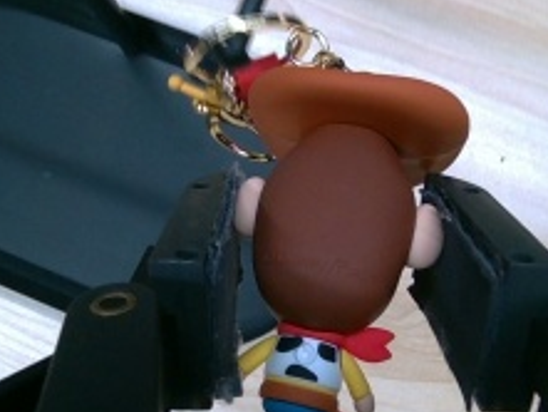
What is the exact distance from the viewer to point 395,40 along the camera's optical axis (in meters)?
0.304

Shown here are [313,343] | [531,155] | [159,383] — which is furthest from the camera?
[531,155]

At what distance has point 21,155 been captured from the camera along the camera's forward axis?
1.002 ft

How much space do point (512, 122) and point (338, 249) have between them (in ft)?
0.822

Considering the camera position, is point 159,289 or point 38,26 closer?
point 159,289

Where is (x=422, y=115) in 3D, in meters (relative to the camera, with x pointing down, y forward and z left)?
(-0.016, 0.092, -0.026)

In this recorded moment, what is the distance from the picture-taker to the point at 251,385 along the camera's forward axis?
289 millimetres

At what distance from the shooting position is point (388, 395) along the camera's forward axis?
0.285m

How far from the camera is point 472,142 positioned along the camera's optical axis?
29.7 centimetres

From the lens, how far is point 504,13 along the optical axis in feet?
0.994

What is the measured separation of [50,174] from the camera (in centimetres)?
30.3

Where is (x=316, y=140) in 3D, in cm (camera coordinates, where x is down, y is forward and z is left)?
(-1.2, 9.7, -0.8)

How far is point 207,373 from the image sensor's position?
7.9 cm

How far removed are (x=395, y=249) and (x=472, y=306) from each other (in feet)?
0.048

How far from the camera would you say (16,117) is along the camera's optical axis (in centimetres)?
30.8

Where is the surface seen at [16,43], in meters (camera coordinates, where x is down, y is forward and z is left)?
(-0.094, 0.312, 0.148)

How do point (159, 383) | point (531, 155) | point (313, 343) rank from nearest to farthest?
point (159, 383), point (313, 343), point (531, 155)

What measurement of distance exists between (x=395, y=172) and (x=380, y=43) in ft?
0.760

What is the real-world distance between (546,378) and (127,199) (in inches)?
10.12

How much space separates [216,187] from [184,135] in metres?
0.210

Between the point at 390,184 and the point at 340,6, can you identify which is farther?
the point at 340,6
